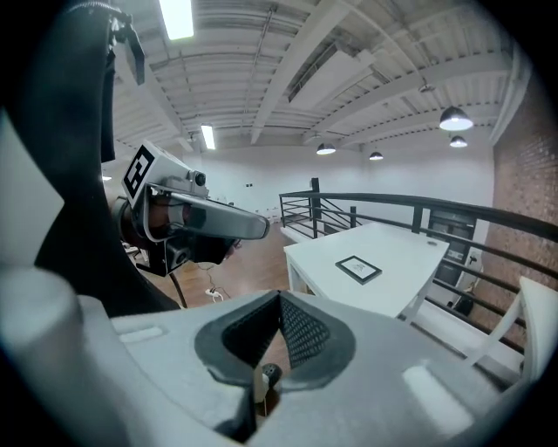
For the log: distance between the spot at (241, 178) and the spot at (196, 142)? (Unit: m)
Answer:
Around 1.81 m.
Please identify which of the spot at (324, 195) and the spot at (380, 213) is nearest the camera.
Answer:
The spot at (324, 195).
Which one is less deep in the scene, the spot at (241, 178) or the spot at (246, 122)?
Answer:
The spot at (246, 122).
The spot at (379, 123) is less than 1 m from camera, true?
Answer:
Nope.
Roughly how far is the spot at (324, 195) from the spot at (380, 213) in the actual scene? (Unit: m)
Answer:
Around 3.89 m.
